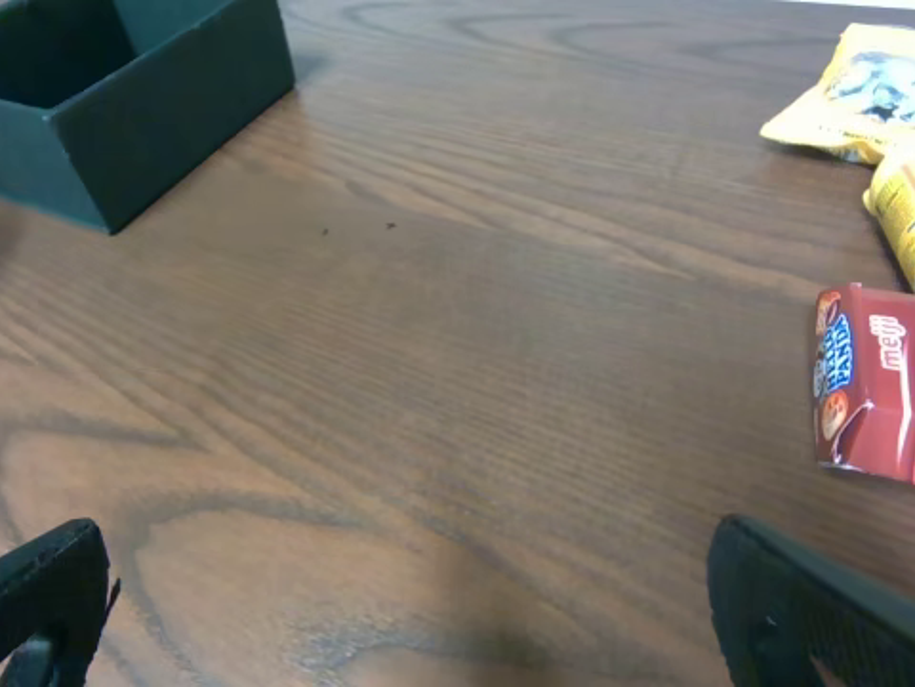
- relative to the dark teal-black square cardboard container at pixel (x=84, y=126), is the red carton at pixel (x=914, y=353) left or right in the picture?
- Right
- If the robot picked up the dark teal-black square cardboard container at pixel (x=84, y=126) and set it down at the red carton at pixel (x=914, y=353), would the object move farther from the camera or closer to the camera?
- Closer
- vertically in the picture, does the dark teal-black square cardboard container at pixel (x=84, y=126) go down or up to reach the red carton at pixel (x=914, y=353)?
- Down
